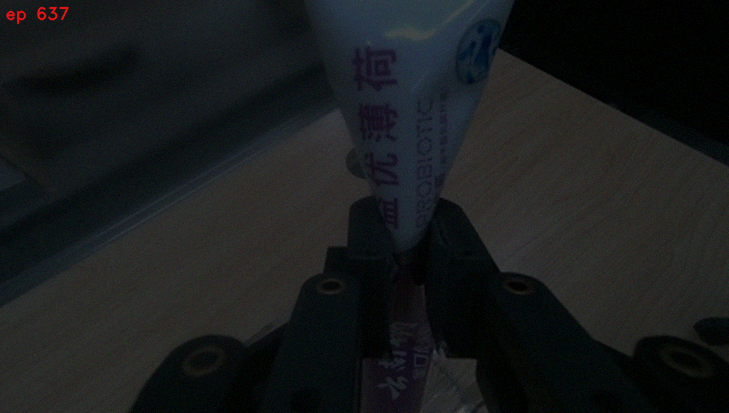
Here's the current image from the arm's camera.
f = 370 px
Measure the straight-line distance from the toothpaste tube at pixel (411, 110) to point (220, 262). 11.7 in
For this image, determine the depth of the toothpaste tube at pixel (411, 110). 2.9 in
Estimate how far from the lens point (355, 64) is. 2.7 in
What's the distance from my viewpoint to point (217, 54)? 60.3 in
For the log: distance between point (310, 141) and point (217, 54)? 53.7 in
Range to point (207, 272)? 12.7 in
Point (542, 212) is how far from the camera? 13.5 in
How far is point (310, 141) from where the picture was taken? 16.1 in
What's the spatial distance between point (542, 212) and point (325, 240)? 7.9 in
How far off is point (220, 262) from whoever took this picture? 12.9 in
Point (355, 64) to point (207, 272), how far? 11.8 in
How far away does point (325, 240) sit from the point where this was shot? 13.2 in
